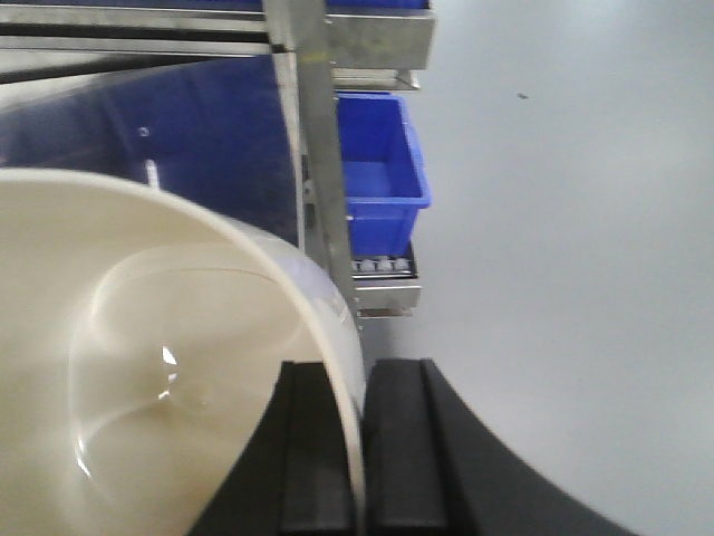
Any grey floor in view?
yes
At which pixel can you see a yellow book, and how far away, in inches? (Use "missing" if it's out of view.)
missing
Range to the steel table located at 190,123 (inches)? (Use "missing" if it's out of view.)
20.7 inches
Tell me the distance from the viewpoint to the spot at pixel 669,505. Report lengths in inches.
42.0 inches
